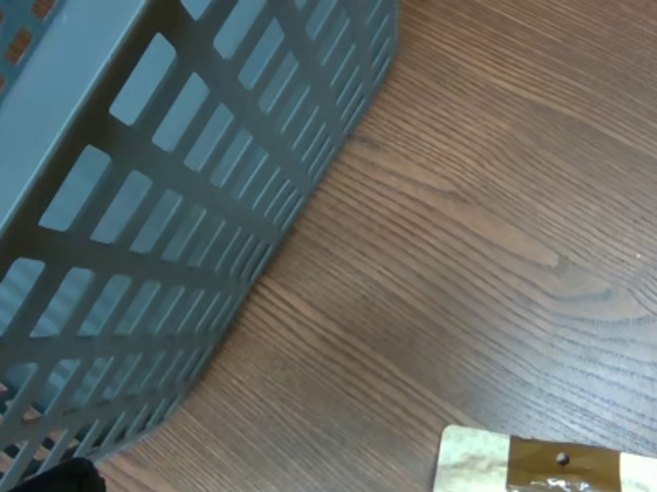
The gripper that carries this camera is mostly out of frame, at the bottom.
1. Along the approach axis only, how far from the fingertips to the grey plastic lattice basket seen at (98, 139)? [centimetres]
7.6 cm forward.
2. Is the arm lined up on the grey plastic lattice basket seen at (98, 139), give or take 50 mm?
No.
